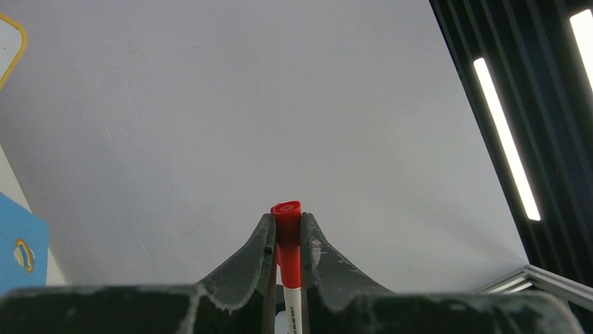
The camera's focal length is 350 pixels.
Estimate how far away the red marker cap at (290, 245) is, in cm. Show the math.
True span ≈ 3.9 cm
Endpoints: (285, 202), (295, 288)
Apparent span = √((295 - 285)² + (288 - 202)²) = 87 px
Depth = focal length · true span / apparent span = 350 · 3.9 / 87 = 15.7 cm
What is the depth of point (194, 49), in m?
0.742
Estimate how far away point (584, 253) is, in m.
2.235
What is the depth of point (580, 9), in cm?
173.0
